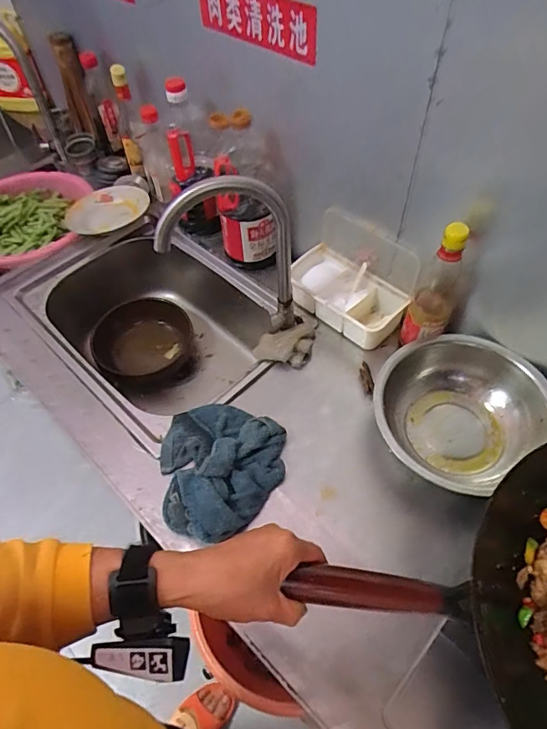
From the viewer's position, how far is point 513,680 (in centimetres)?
49.4

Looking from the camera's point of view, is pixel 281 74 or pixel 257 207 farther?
pixel 257 207

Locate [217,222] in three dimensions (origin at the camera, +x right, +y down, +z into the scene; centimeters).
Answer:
(-12.4, -31.2, 103.3)

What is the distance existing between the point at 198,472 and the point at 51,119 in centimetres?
116.9

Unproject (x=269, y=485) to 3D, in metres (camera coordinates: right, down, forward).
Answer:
(-0.006, 0.183, 0.708)

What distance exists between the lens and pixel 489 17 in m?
0.513

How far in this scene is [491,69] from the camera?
56.3cm

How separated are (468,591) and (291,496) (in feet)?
0.992

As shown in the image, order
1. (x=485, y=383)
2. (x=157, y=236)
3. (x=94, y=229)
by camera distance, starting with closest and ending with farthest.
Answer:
(x=157, y=236), (x=485, y=383), (x=94, y=229)

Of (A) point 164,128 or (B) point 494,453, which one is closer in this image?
(B) point 494,453

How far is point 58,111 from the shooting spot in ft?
4.403

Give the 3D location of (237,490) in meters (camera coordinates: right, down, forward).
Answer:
(-0.052, 0.185, 0.687)

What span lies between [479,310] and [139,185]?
2.754ft

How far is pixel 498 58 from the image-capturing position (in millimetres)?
554

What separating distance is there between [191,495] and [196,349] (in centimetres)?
48.7

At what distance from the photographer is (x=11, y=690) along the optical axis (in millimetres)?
229

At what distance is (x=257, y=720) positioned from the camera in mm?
1110

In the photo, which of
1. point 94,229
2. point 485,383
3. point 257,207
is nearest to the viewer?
point 485,383

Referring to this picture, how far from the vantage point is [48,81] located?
1390mm

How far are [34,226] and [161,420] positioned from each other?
683mm

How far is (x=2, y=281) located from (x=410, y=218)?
2.770 ft

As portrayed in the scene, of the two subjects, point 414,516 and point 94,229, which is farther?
point 94,229

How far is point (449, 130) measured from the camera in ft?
2.053
